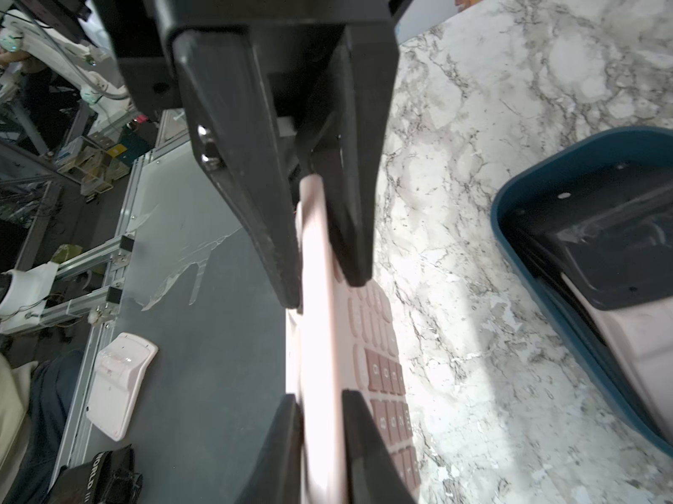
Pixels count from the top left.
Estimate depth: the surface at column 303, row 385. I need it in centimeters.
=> I'd say 7.5 centimeters.
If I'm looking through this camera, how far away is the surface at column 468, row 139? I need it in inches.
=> That's 16.2 inches.
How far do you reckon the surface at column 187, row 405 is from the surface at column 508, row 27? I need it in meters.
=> ~0.741 meters
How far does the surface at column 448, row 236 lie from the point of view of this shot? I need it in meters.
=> It's about 0.373 meters away.
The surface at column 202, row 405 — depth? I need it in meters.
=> Approximately 0.416 meters.
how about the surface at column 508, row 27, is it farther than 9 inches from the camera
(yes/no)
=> Yes.
